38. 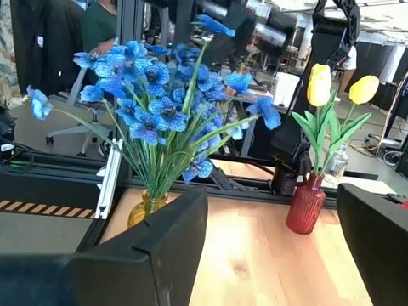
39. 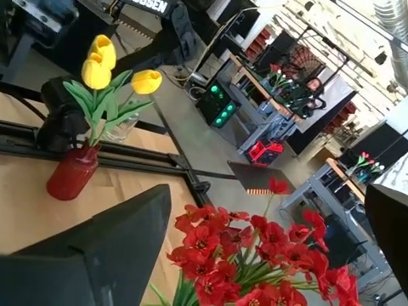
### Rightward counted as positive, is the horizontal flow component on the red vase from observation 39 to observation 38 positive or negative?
positive

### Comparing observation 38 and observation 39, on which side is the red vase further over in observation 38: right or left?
right

